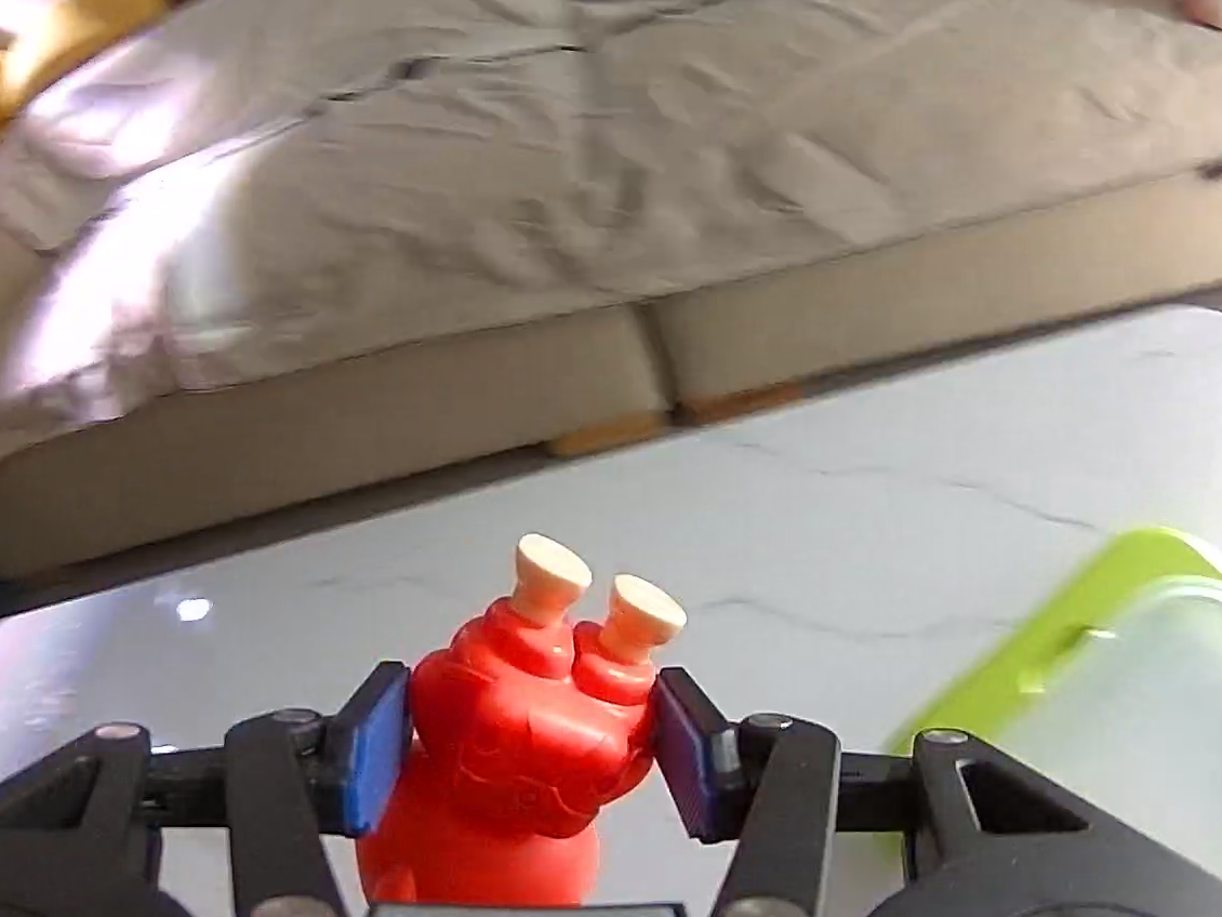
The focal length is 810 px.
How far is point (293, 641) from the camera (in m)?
0.521
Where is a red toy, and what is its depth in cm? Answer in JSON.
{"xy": [515, 760], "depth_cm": 11.7}
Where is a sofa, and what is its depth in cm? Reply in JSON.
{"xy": [634, 124], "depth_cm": 80.4}
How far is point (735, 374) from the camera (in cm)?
94.4
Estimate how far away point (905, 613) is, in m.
0.385
